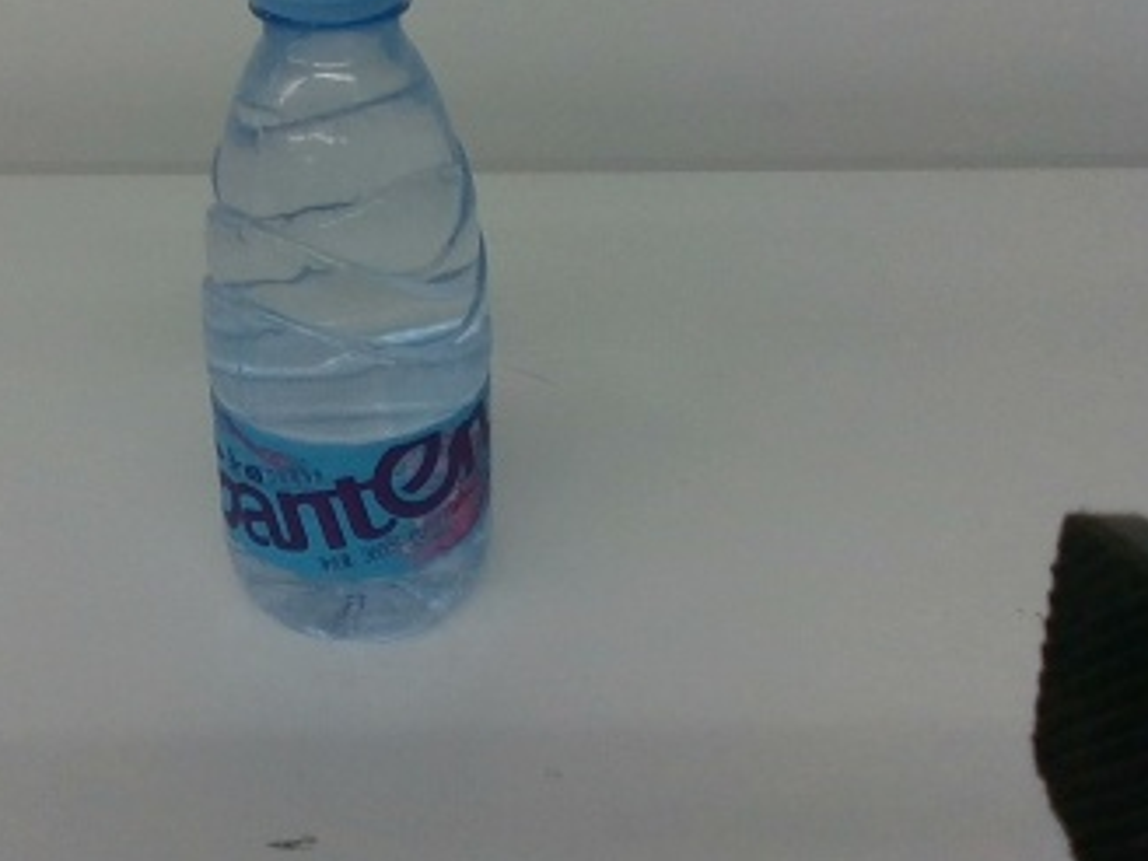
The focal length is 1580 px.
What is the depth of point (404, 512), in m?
0.340
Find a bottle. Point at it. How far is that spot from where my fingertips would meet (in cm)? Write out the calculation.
Where the fingertips would meet: at (497, 708), depth ≈ 11.9 cm
Bottle: at (348, 327), depth ≈ 31.8 cm
Forward = object depth - fingertip depth = 31.8 - 11.9 = 19.9 cm
Right of the fingertips ≈ -1.8 cm
Down from the fingertips ≈ -2.3 cm
Straight-line distance = √(forward² + right² + down²) = √(19.9² + (-1.8)² + (-2.3)²) = 20.1 cm
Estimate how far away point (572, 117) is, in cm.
62.0
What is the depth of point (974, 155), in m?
0.626
